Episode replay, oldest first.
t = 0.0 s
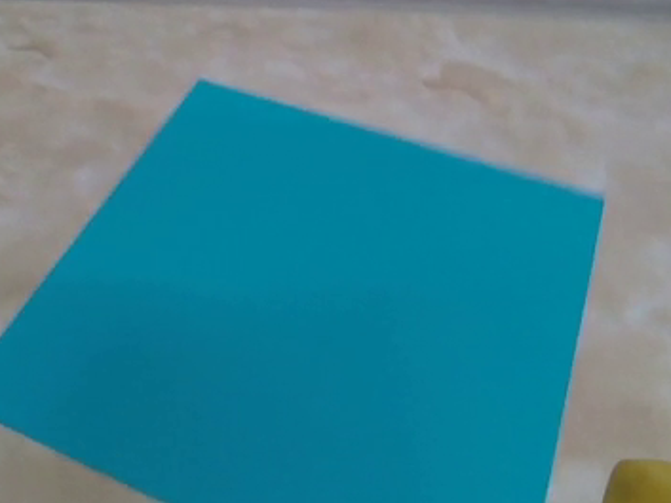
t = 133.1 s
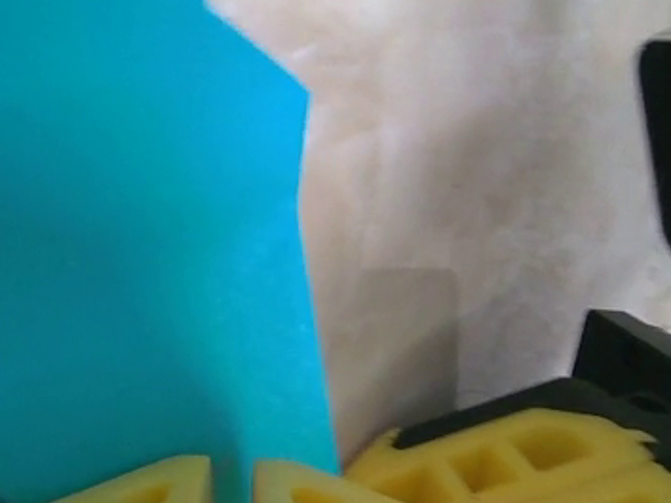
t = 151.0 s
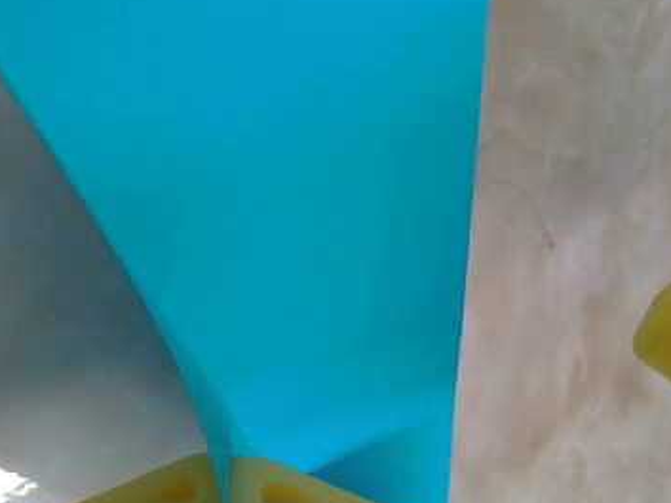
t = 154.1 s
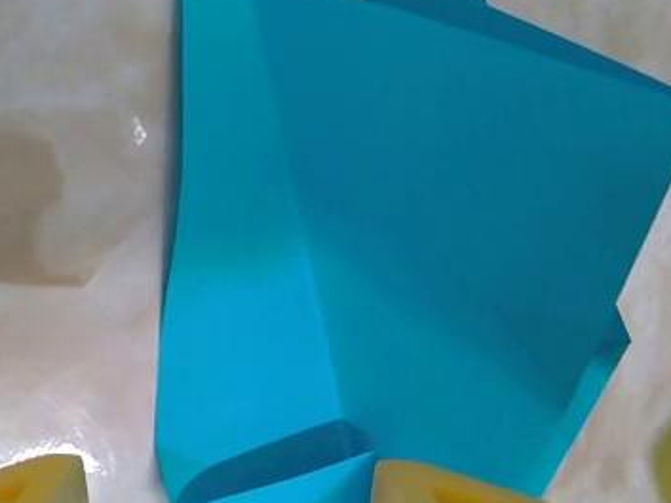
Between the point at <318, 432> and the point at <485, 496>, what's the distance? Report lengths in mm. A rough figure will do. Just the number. 79
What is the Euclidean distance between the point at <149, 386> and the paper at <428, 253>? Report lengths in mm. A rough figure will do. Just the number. 56
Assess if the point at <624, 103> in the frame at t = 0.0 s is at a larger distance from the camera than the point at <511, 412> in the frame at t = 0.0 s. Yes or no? yes
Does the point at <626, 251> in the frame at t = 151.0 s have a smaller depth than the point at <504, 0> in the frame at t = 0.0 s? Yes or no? yes
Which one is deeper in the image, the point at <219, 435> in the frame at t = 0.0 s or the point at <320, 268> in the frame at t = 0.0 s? point at <320, 268> in the frame at t = 0.0 s
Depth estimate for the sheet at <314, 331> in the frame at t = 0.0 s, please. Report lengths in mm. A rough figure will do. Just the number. 279
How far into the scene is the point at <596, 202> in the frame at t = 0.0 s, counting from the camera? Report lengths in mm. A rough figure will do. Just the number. 337
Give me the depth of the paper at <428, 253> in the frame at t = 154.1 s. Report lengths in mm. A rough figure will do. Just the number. 138
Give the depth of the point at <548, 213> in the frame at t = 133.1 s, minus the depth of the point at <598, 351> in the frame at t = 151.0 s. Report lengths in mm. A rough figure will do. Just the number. -74
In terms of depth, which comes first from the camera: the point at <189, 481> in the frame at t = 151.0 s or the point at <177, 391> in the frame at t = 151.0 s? point at <189, 481> in the frame at t = 151.0 s
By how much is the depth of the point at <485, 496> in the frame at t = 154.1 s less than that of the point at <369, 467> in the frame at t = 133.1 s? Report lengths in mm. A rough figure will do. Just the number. 32
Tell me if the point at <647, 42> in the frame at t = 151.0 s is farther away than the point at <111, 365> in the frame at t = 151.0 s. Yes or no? yes
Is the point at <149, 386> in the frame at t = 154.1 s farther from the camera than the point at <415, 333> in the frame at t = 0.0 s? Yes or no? no
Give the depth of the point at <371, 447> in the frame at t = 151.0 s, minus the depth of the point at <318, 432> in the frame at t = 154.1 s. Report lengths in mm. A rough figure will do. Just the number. -23
